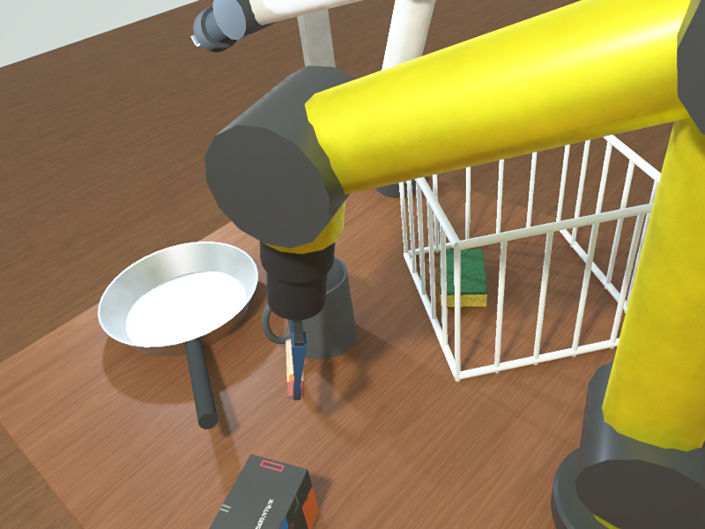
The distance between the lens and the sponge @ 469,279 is 85.8 cm.
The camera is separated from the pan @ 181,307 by 92.0 cm.
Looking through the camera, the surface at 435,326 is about 81.6 cm away.
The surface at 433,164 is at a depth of 38.7 cm.
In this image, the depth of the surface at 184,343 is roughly 80.3 cm.
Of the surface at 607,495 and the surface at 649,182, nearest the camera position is the surface at 607,495.
